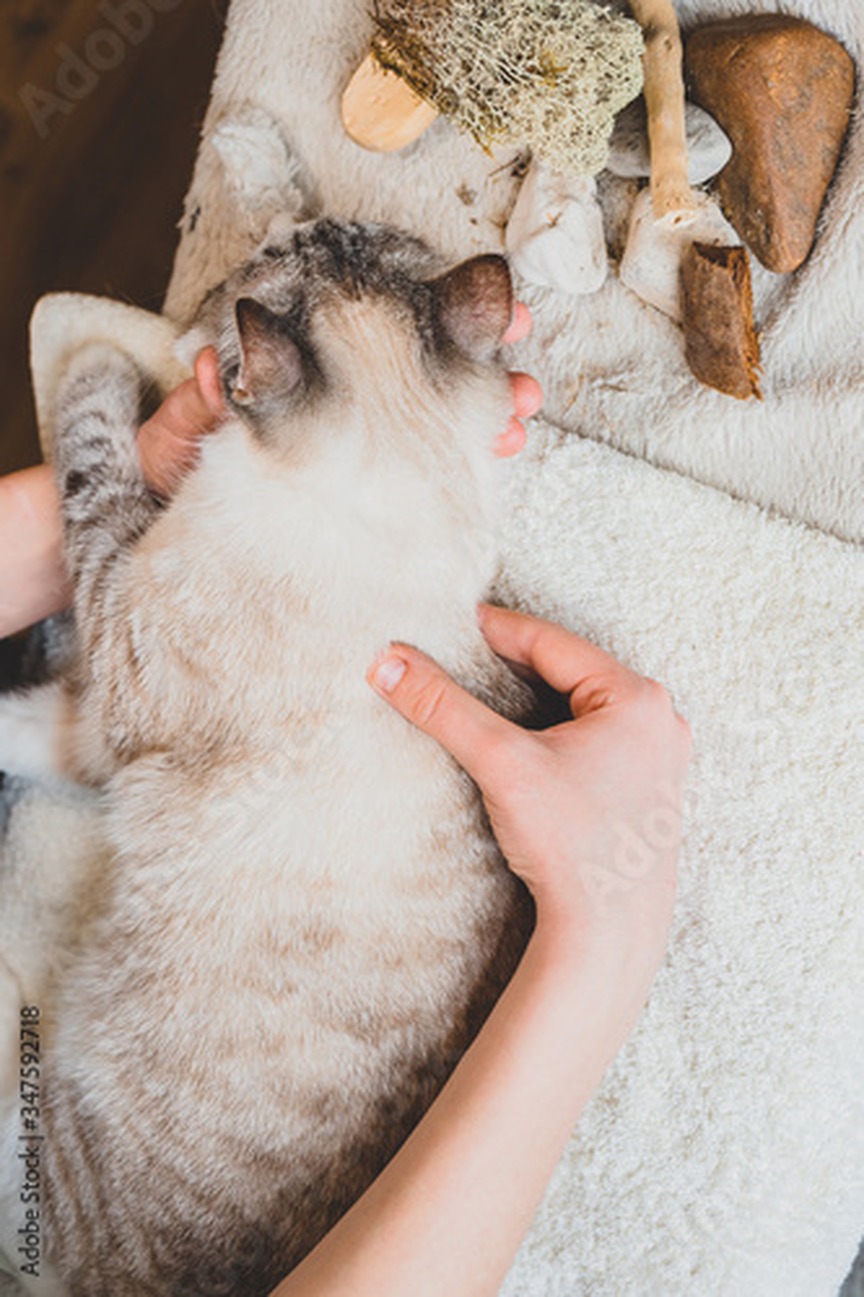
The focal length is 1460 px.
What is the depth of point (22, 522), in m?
0.544
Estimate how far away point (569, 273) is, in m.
0.524
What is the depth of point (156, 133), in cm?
67.2
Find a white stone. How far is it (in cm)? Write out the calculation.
Position in the image: (559, 232)
Endpoints: (535, 159), (577, 294)
Size in pixels = √((577 − 535)² + (294 − 159)²) = 141 px
Actual size ≈ 5.0 cm
Distance = focal length × actual size / size in pixels = 1460 × 5.0 / 141 = 51.8 cm
